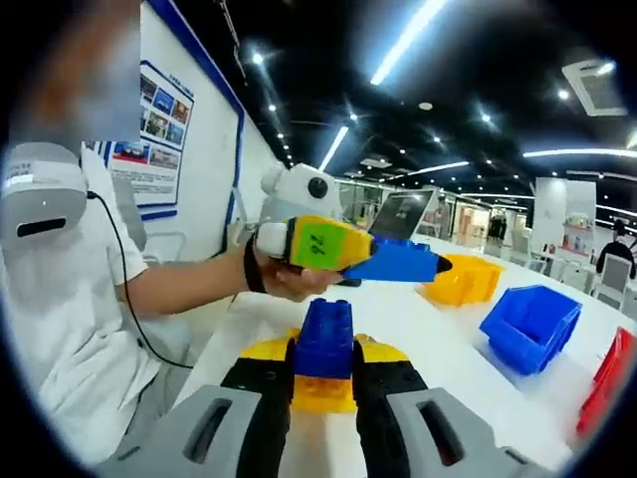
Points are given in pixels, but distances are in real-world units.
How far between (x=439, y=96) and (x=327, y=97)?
1.780 m

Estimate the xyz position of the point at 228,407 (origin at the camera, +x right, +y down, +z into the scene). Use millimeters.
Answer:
(-31, 54, 47)

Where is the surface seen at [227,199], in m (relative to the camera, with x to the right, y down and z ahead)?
(-1.496, -0.650, 3.018)

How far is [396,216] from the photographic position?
0.765 m

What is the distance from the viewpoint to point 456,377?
0.151 m

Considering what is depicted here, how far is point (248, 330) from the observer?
22.4 centimetres

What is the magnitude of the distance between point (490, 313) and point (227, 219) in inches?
132.74

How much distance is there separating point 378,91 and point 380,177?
299.4 centimetres

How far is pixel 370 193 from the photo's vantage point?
5.233 metres

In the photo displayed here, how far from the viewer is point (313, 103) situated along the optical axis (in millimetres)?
3124

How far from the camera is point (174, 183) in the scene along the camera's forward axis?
1.564 m

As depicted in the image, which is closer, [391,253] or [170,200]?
[391,253]

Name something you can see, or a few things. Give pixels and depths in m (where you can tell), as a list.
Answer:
- white counter (438, 339): 0.227 m
- small blue block (325, 339): 0.104 m
- yellow block (320, 383)

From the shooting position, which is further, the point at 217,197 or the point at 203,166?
the point at 217,197

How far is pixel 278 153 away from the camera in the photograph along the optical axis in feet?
17.594

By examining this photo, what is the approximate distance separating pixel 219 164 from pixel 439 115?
348.7 centimetres

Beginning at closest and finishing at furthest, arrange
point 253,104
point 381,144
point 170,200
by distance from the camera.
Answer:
point 170,200 < point 253,104 < point 381,144

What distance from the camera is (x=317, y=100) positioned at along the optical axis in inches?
118.13
